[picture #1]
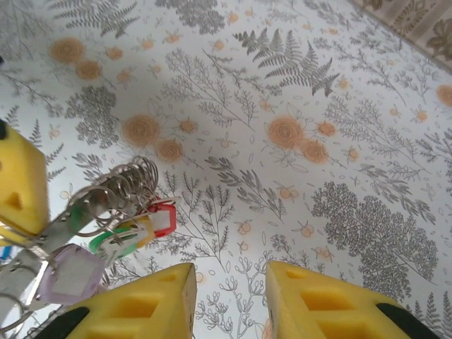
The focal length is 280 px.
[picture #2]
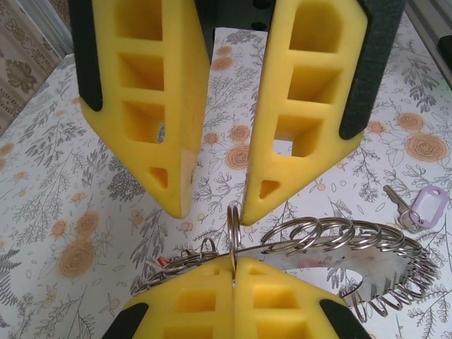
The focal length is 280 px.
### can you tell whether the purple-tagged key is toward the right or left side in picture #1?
Left.

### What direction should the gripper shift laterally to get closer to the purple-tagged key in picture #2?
Right.

